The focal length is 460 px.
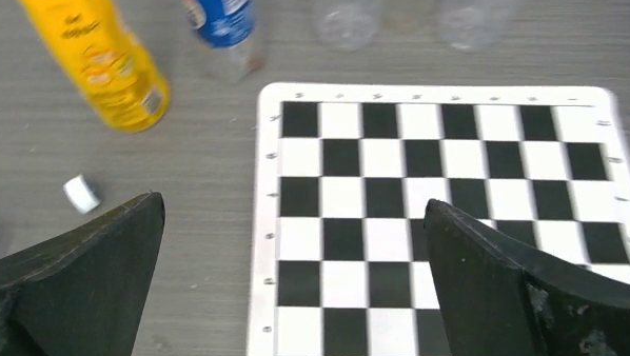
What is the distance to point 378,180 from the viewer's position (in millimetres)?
409

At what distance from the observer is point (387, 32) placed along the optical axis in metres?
0.462

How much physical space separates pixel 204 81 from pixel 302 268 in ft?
0.666

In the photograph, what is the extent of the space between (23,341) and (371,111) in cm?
38.0

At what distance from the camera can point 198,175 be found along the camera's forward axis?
408 millimetres

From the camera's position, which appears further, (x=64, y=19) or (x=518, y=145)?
(x=518, y=145)

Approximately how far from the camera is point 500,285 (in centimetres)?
9.6

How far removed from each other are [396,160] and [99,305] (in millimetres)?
336

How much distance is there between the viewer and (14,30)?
0.454 metres

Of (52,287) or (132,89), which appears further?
(132,89)

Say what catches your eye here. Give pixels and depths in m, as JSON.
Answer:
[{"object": "loose white cap", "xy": [82, 193], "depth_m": 0.389}, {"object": "checkered mat", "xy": [386, 235], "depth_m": 0.393}]

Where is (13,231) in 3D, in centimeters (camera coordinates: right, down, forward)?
(-26.3, 4.6, 38.7)

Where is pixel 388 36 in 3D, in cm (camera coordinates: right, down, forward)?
(7.4, -14.4, 46.0)

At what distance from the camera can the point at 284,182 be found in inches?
16.00

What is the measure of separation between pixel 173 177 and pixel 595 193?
0.377m

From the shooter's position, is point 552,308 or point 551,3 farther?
point 551,3

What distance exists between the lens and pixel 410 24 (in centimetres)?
45.8

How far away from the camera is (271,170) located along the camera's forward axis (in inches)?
16.15
